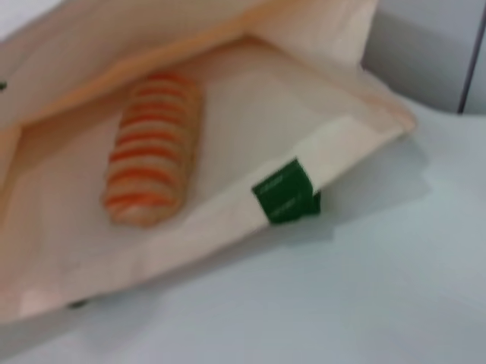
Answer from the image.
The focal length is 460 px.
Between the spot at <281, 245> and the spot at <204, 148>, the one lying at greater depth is the spot at <204, 148>.
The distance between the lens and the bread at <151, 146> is 342 mm.
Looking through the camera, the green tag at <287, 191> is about 310 mm away.
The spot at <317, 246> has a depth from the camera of 312 mm.
